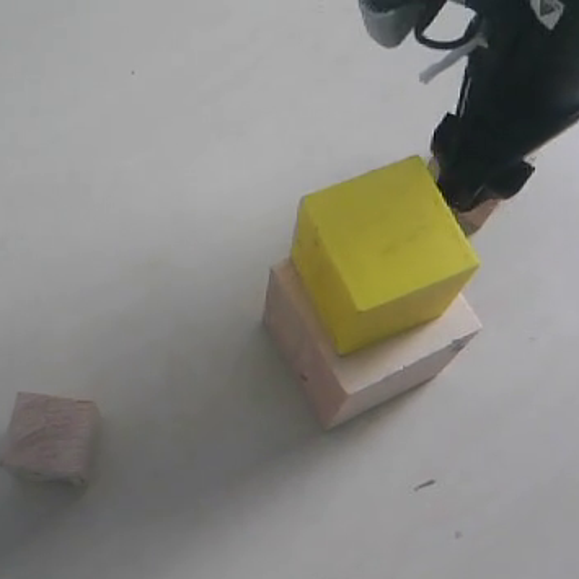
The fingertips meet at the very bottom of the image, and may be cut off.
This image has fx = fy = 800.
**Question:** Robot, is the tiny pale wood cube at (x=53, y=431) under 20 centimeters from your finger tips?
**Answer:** no

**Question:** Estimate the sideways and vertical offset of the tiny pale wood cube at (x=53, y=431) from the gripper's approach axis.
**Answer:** 12.5 centimeters to the left, 10.6 centimeters down

